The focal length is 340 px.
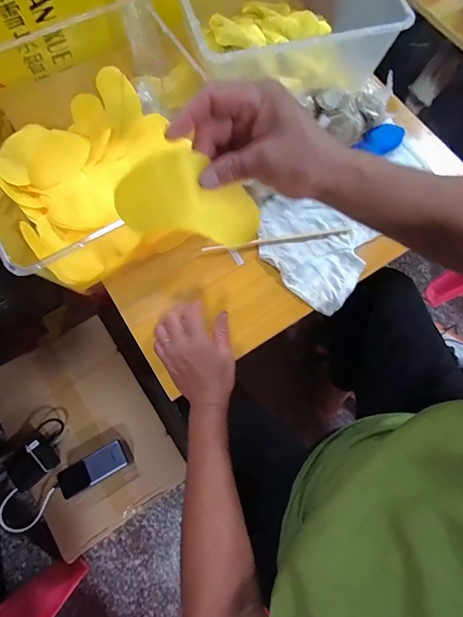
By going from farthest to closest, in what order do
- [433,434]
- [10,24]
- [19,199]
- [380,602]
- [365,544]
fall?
[10,24] → [19,199] → [433,434] → [365,544] → [380,602]

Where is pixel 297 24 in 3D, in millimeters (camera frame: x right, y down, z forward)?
(101, -436, 515)

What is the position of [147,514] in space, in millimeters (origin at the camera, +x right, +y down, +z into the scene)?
(-208, 507, 825)

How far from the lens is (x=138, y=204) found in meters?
0.271

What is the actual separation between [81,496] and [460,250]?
0.734 meters

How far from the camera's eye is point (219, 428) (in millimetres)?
384

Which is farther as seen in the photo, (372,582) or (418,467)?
(418,467)

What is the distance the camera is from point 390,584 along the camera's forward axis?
0.204 m

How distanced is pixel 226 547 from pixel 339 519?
0.419 feet

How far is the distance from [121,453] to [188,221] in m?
0.555

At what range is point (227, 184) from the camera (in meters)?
0.256

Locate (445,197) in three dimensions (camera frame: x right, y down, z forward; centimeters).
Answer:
(17.3, -9.0, 27.1)

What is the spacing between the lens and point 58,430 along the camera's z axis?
70.8 centimetres

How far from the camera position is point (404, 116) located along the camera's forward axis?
59.3 centimetres

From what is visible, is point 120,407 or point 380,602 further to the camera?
point 120,407

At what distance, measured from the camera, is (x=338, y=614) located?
20.5cm

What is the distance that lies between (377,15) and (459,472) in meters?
0.623

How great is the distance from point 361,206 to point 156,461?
0.649 meters

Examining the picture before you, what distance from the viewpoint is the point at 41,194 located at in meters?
0.483

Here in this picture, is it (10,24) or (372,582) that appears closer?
(372,582)

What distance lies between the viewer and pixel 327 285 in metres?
0.483

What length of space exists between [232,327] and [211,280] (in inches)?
2.96

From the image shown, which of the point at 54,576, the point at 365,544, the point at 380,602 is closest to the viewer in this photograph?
the point at 380,602
